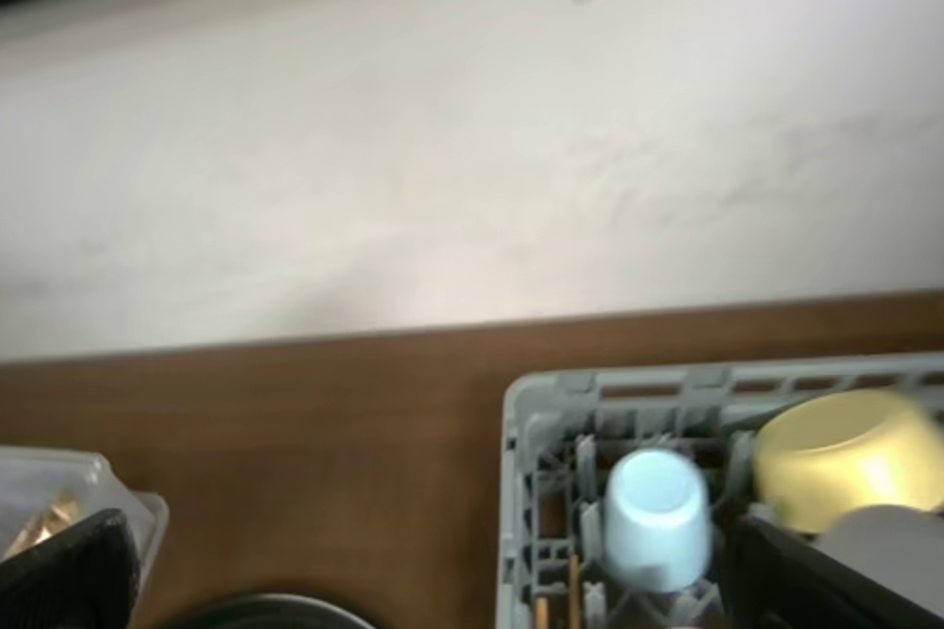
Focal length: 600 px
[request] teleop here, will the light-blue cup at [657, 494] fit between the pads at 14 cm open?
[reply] yes
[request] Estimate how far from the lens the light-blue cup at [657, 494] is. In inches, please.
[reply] Roughly 15.0 in from the viewpoint.
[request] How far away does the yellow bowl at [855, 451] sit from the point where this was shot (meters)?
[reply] About 0.364 m from the camera.
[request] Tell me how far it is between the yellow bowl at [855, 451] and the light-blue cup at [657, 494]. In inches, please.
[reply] Roughly 4.7 in in a straight line.
